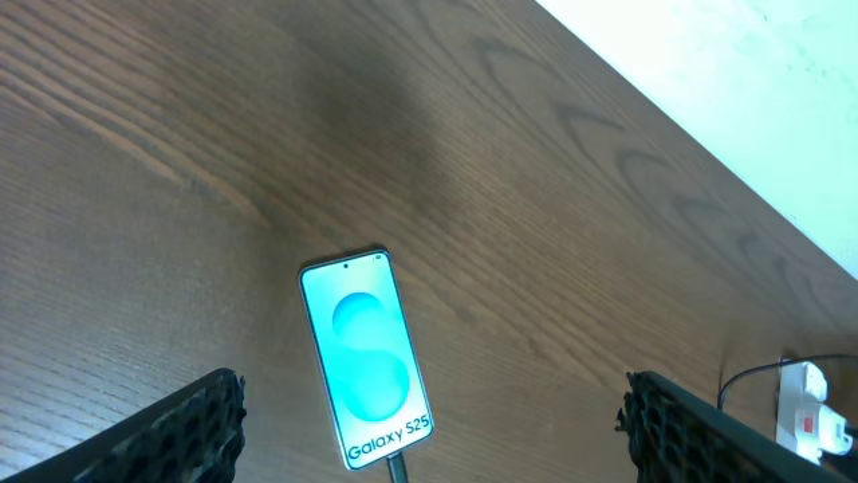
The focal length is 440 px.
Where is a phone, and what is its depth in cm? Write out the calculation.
Location: (368, 357)
Opposite edges: (340, 259), (391, 453)
Size in the image = √((391 - 340)² + (453 - 259)²) = 201 px
Actual size ≈ 14.5 cm
Depth = focal length · actual size / size in the image = 440 · 14.5 / 201 = 31.7 cm
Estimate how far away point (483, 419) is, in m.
0.360
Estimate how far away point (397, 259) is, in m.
0.348
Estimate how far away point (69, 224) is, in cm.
25.5
